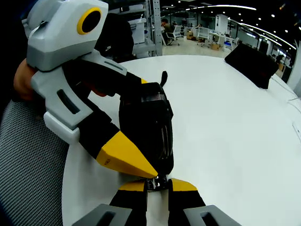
**Question:** Which object lies further away from the lens, the surface at (x=165, y=192) or the surface at (x=128, y=54)? Return JSON.
**Answer:** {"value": "surface at (x=128, y=54)"}

**Question:** What depth does the camera see the blade at (x=157, y=183) at, in inches? Return JSON.
**Answer:** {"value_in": 4.1}

**Question:** How far away from the viewer does the case at (x=147, y=124) sit, in inches? Return JSON.
**Answer:** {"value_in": 3.6}

**Question:** Depth to the surface at (x=223, y=72), please. (Unit: inches) Return JSON.
**Answer:** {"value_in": 12.4}

**Question:** Give the depth of the surface at (x=141, y=154) relative to the camera. (Unit: inches) Return JSON.
**Answer:** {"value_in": 3.3}

**Question:** What's the camera depth reading for the surface at (x=140, y=32), in inches? Return JSON.
**Answer:** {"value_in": 33.3}

**Question:** Tell me how far into the scene the surface at (x=187, y=99) sits, measured from the camera. (Unit: inches) Return JSON.
**Answer:** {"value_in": 8.7}

